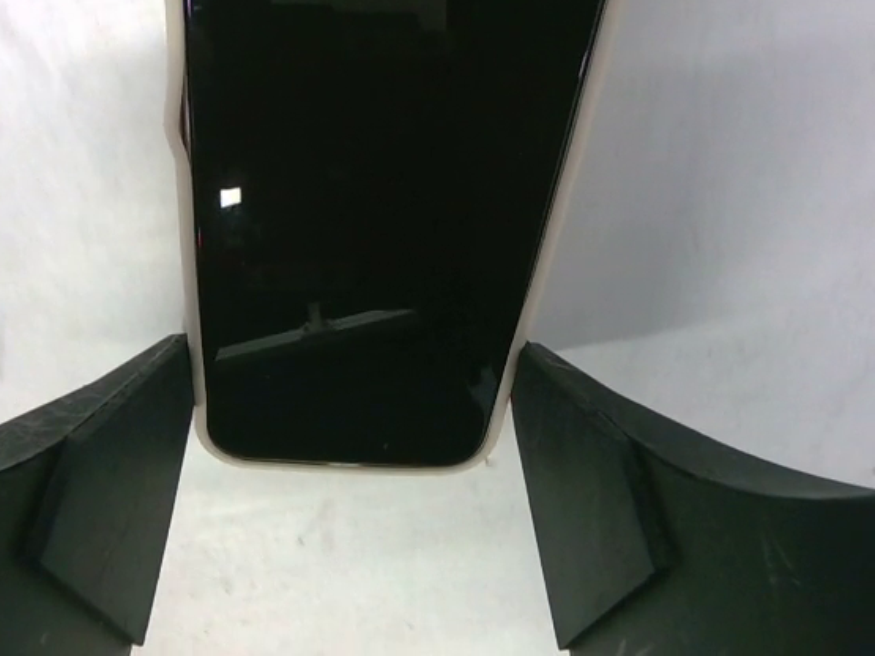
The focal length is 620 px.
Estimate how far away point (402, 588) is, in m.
0.203
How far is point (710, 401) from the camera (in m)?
0.161
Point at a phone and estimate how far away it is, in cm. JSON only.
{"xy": [382, 92], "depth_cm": 11.1}
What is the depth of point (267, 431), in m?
0.149
